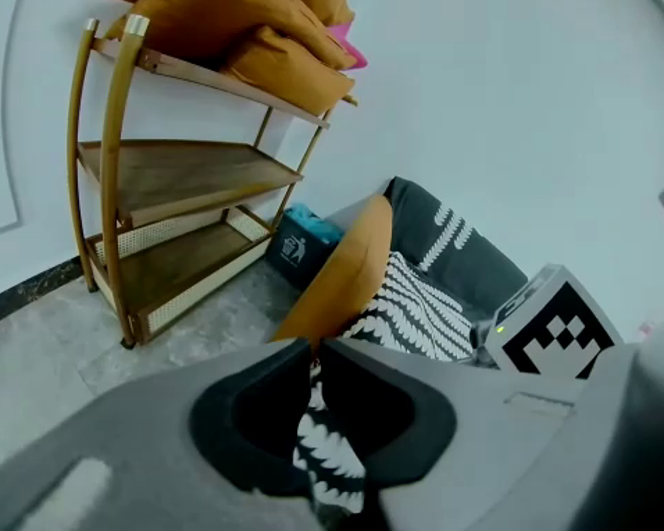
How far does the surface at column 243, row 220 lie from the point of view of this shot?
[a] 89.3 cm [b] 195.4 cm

a

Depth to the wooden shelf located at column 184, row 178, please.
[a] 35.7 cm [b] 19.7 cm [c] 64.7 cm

a

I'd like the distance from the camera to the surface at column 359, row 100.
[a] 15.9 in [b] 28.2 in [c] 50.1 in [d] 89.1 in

b

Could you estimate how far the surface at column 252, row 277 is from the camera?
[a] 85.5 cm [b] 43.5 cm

a

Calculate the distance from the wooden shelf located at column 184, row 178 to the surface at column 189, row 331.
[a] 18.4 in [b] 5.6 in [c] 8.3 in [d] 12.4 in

a

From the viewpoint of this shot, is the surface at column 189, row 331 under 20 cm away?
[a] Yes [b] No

b

